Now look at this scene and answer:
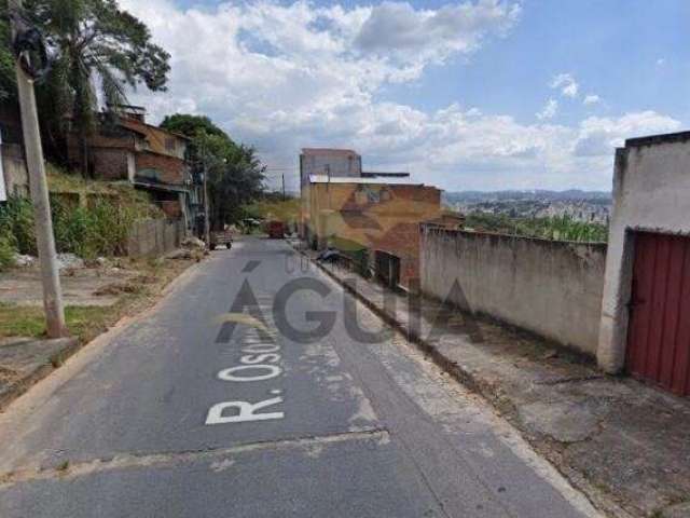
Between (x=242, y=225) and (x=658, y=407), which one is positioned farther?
(x=242, y=225)

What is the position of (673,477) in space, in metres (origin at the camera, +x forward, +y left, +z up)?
(3.33, -2.36, -1.57)

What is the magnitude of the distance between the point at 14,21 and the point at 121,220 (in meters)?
13.1

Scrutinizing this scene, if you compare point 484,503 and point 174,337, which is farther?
point 174,337

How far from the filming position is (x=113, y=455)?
12.6 feet

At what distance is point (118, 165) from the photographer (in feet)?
94.3

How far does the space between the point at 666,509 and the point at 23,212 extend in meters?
19.5

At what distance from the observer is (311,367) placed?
6141 mm

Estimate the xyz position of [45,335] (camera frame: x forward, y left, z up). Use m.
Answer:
(7.15, 4.61, -1.17)

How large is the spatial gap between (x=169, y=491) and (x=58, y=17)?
27.3 meters

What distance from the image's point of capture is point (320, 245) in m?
28.7

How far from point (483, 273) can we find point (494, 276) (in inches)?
15.7

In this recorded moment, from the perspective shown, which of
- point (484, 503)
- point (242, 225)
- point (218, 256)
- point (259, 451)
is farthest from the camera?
point (242, 225)

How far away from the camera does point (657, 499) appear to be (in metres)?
3.12

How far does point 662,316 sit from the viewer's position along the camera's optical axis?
4.87m

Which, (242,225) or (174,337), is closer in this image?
(174,337)

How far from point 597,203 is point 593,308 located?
2117 millimetres

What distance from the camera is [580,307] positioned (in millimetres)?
5965

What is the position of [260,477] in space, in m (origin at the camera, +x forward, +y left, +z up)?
(3.49, 0.64, -1.65)

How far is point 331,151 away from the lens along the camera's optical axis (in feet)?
179

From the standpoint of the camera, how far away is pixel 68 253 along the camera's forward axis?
1683 cm

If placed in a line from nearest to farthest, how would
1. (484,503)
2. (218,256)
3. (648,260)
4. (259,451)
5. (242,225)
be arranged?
(484,503), (259,451), (648,260), (218,256), (242,225)

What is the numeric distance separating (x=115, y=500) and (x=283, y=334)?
478cm
